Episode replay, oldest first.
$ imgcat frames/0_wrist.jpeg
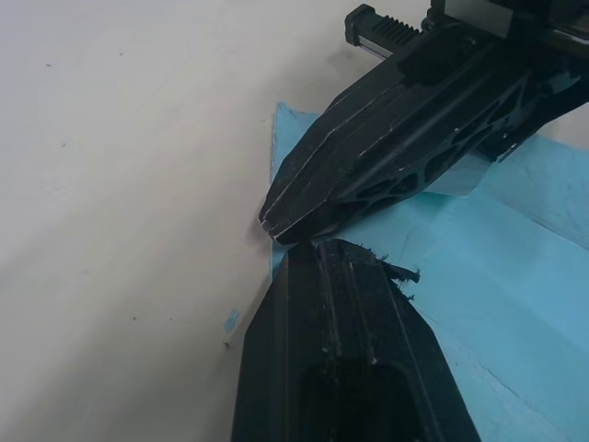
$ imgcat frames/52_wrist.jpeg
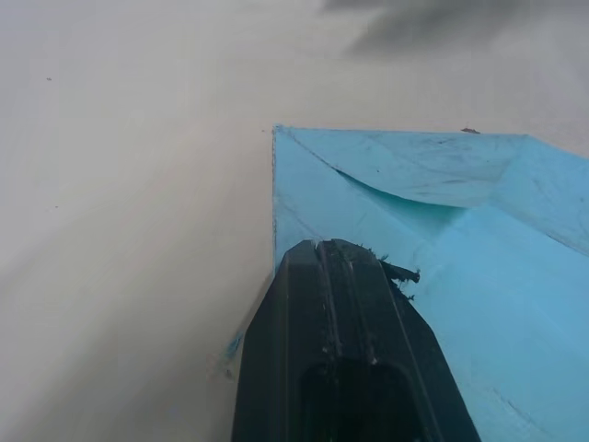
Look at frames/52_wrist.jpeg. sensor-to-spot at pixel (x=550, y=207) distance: 12 centimeters
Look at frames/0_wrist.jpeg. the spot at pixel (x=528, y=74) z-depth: 9 centimeters
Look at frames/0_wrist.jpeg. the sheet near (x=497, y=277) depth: 10 centimeters
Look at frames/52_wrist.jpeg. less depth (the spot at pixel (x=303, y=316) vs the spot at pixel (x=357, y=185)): the spot at pixel (x=303, y=316)
